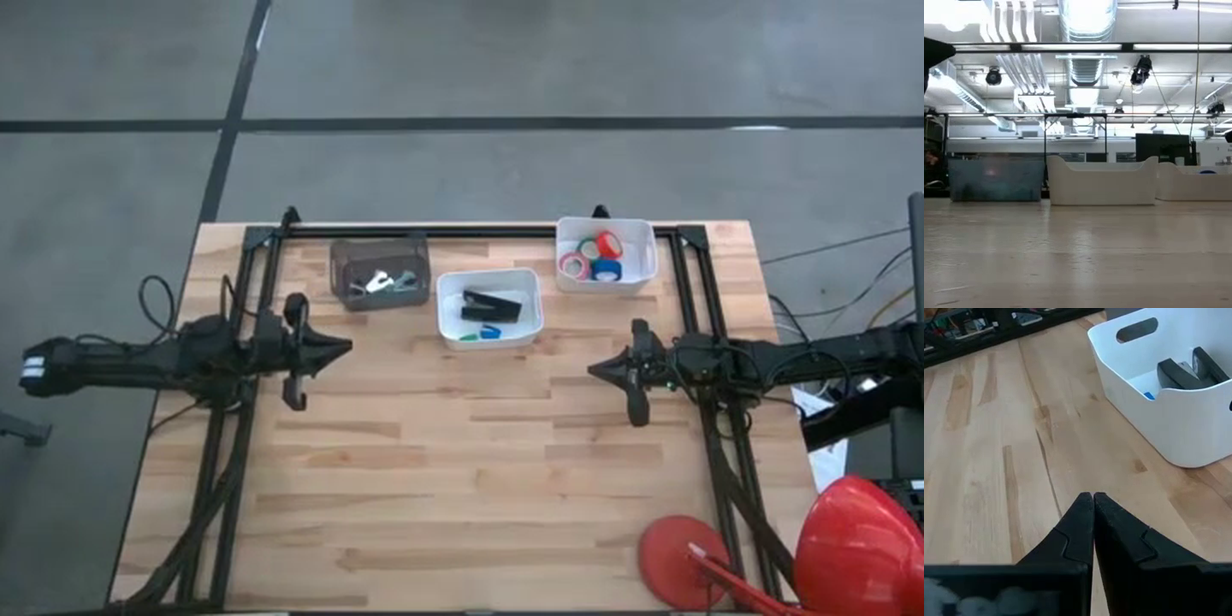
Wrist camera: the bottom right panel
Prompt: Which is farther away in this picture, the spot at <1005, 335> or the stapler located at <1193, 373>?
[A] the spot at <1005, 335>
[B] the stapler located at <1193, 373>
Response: [A]

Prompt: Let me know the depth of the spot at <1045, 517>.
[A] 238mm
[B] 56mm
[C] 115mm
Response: [A]

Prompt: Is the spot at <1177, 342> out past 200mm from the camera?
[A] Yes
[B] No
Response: [A]

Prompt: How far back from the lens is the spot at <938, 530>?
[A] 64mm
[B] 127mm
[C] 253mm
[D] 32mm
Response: [C]

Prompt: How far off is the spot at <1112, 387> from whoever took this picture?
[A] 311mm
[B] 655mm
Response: [A]

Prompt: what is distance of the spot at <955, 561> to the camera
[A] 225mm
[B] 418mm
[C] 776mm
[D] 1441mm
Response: [A]

